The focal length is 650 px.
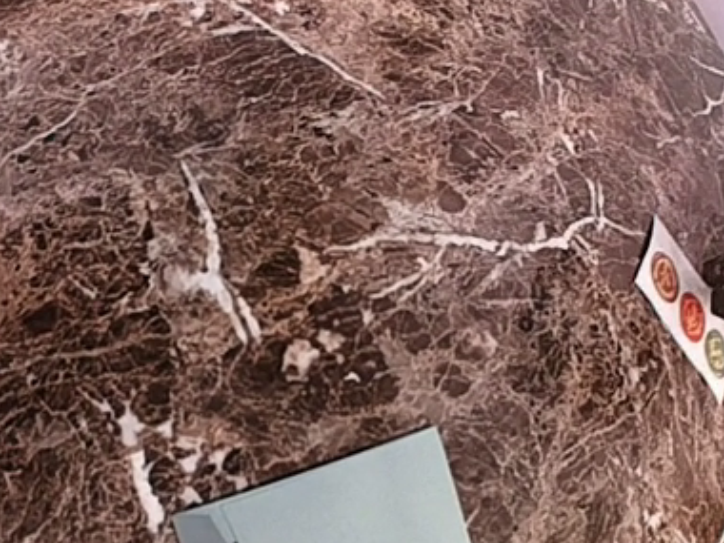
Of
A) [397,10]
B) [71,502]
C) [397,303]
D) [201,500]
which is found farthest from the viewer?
[397,10]

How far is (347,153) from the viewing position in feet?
0.898

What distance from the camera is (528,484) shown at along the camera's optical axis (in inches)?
10.68

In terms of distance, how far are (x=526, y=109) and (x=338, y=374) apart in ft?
0.660

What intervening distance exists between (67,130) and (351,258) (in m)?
0.118

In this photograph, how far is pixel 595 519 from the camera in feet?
0.946

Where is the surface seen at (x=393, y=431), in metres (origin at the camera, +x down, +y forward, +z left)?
(0.061, 0.243, -0.012)

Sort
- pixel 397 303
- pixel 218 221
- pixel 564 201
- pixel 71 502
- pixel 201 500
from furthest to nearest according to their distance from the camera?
pixel 564 201
pixel 397 303
pixel 218 221
pixel 201 500
pixel 71 502

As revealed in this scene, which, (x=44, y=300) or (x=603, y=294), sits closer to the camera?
(x=44, y=300)

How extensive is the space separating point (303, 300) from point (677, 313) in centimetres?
26.1

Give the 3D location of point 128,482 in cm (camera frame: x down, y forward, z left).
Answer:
(6.5, 18.6, 7.2)

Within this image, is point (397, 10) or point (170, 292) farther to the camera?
point (397, 10)

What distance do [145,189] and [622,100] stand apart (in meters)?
0.340

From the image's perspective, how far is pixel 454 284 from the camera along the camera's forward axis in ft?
0.927

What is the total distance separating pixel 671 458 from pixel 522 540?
13.2cm

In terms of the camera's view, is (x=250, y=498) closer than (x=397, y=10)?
Yes

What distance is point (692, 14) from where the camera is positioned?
58.7 cm

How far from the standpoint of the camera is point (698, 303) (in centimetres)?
39.8

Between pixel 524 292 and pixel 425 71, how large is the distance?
0.120 meters

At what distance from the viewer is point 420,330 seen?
10.42 inches

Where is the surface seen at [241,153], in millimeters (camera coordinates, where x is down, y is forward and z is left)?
(-46, 246, 46)

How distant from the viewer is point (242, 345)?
22.2 centimetres

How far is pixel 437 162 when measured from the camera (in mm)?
300
